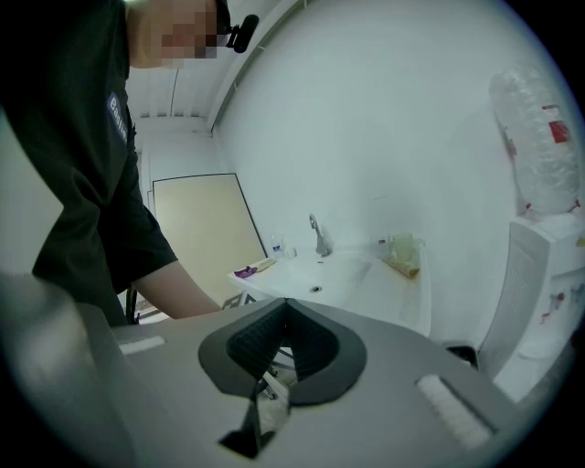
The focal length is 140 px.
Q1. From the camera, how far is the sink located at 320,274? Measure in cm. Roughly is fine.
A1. Roughly 76 centimeters from the viewpoint.

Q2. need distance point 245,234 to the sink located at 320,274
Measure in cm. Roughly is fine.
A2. 89 centimeters

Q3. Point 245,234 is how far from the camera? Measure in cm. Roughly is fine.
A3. Close to 135 centimeters.

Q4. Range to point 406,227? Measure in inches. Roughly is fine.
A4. I'd say 20 inches.

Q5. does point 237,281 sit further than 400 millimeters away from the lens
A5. yes

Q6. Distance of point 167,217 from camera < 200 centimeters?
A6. yes

